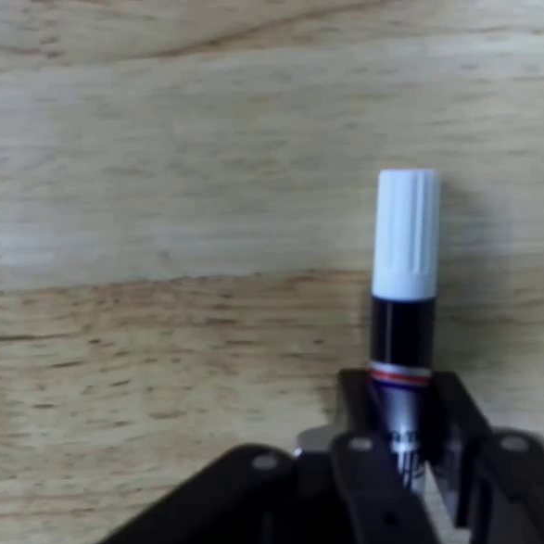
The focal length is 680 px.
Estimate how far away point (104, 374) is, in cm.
17.5
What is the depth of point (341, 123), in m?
0.156
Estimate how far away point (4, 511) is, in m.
0.186
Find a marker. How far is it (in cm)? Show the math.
Position in the image: (410, 186)
Endpoints: (371, 328), (433, 331)
Size in the image = √((433 − 371)² + (331 − 328)²) = 62 px
Physical size ≈ 1.4 cm
Depth = focal length × physical size ÷ size in the image = 680 × 1.4 ÷ 62 = 15.4 cm
